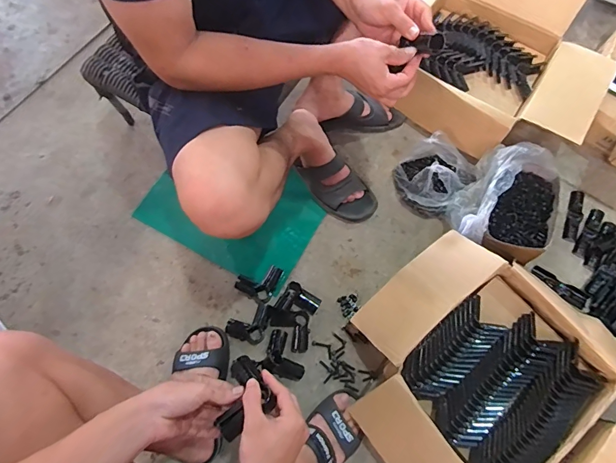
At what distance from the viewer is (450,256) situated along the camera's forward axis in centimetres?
80.2

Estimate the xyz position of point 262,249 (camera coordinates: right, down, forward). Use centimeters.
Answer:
(-10.5, 4.1, 91.9)

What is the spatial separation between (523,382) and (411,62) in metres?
0.60

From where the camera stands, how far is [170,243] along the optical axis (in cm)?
93.0

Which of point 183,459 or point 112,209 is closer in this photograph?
point 183,459

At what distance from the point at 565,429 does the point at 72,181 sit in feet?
3.79

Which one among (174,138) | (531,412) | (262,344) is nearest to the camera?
(174,138)

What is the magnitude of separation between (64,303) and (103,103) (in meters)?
0.50

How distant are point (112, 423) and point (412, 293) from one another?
21.69 inches

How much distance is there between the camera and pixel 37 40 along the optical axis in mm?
1111

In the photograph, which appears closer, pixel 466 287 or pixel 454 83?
pixel 466 287

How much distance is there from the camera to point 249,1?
0.69 metres

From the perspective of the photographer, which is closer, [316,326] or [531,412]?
[531,412]

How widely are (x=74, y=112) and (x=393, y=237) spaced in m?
0.86

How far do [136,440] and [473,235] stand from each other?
70.9cm

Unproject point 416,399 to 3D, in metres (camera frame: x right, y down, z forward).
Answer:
(0.188, 0.290, 0.689)

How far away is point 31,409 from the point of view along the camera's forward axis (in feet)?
1.49

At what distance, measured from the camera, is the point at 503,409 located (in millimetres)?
706

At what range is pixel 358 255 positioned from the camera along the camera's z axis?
0.92m

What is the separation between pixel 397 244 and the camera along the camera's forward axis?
36.40 inches

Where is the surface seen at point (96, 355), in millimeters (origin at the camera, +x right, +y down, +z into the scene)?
(-440, 258, 830)

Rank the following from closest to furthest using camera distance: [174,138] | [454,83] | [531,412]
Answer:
[174,138]
[531,412]
[454,83]

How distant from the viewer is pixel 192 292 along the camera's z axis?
884 millimetres
